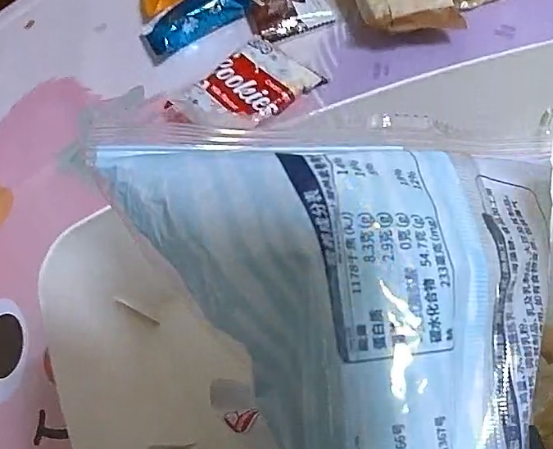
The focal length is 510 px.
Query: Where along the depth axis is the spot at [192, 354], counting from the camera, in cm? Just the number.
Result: 25.1
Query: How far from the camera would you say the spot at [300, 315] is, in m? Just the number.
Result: 0.078
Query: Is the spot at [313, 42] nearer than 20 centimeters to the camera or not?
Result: No.
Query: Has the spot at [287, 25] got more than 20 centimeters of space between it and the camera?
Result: Yes.
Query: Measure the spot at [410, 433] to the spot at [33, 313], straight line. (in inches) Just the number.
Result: 11.1
